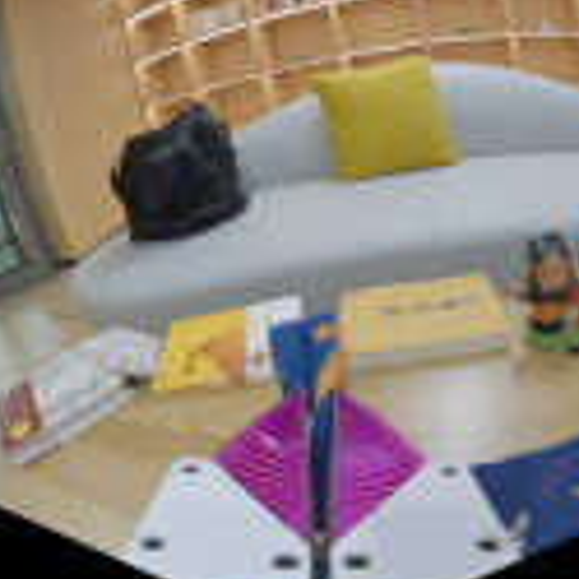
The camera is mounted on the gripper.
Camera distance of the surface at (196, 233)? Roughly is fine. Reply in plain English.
The camera is separated from the surface at (196, 233) by 1.13 meters.
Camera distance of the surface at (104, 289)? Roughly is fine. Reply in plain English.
The camera is separated from the surface at (104, 289) by 1.00 meters.
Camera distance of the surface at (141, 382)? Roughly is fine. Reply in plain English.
The camera is separated from the surface at (141, 382) by 0.53 meters.
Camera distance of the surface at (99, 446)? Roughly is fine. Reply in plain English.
The camera is separated from the surface at (99, 446) by 0.43 meters.
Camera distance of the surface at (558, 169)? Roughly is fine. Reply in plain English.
The camera is separated from the surface at (558, 169) by 0.95 meters.
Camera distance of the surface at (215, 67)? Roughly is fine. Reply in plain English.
The camera is separated from the surface at (215, 67) by 2.62 meters.
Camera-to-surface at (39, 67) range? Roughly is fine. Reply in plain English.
The range from the camera to the surface at (39, 67) is 1.86 meters.
